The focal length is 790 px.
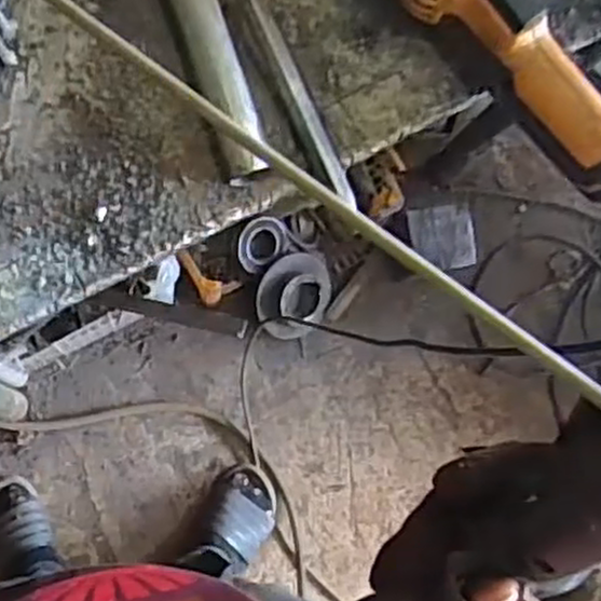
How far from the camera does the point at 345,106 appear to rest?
435 millimetres

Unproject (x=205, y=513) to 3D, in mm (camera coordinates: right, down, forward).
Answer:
(-156, 345, 1243)

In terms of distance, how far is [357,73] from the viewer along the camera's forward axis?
0.440 meters

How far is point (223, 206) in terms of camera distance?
1.348ft

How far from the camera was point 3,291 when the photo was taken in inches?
14.92

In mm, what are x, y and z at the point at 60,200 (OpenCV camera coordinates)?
(-122, -50, 395)

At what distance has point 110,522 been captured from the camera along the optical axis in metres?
1.213

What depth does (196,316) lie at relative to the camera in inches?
44.89

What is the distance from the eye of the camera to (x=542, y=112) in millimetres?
412

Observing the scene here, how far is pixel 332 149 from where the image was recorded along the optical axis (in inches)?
16.58

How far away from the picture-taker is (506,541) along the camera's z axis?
10.16 inches

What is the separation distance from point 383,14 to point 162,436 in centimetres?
91.9

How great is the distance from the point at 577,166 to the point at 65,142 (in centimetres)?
25.2

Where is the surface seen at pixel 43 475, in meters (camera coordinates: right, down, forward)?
(-0.411, 0.279, 1.199)
